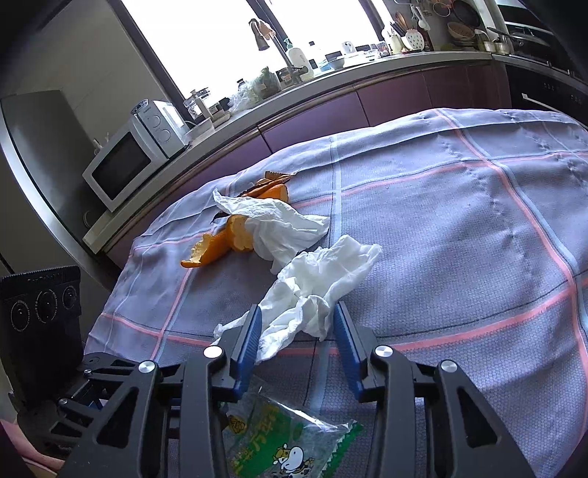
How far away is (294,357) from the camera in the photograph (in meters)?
0.120

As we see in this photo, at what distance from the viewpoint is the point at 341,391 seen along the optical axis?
9.6 cm

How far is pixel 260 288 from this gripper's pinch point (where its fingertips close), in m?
0.052

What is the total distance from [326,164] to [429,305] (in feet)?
0.678

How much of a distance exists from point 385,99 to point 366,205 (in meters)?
0.675

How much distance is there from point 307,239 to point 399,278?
0.243ft

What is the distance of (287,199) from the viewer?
0.242m

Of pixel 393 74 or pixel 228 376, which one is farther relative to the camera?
pixel 393 74

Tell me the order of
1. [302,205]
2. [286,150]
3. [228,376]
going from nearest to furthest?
1. [228,376]
2. [302,205]
3. [286,150]

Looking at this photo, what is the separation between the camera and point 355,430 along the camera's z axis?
0.249ft

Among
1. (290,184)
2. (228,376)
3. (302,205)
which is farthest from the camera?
(290,184)

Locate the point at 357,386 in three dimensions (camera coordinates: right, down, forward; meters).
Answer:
(0.021, 0.045, 0.066)

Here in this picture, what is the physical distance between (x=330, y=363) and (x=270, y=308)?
4.5 cm

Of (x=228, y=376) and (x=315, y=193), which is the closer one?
(x=228, y=376)

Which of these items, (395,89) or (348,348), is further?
(395,89)

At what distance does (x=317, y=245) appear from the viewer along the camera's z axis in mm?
174

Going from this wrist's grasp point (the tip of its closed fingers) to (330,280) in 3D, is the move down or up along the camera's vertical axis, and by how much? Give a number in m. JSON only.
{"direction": "up", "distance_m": 0.022}

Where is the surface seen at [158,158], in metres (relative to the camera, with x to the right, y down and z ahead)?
(-0.506, -0.355, 0.667)

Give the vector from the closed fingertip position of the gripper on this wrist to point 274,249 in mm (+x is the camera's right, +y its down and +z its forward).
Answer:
(-16, -40, 36)

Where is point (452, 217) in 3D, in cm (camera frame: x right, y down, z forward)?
(11.1, -2.6, 13.0)

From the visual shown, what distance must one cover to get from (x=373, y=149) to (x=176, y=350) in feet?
0.955

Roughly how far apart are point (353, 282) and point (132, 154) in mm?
912

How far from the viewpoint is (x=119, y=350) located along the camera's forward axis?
0.196m

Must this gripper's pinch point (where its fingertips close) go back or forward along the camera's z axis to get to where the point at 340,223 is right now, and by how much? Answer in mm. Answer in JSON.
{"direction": "forward", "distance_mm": 53}

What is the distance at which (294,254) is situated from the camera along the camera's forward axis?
16.4cm

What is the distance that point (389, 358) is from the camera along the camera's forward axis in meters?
0.071

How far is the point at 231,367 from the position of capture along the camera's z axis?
7.2 centimetres
